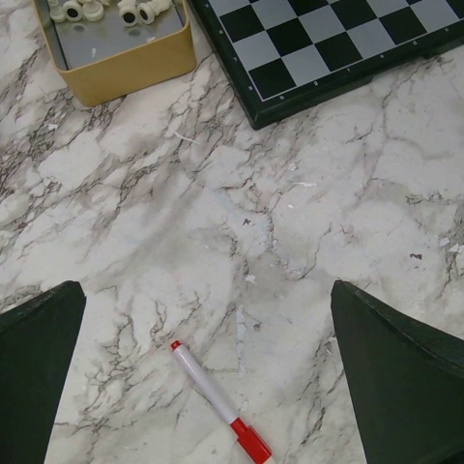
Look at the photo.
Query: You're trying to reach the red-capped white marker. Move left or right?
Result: right
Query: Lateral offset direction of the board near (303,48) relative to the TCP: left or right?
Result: right
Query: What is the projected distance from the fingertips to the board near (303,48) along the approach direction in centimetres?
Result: 27.7
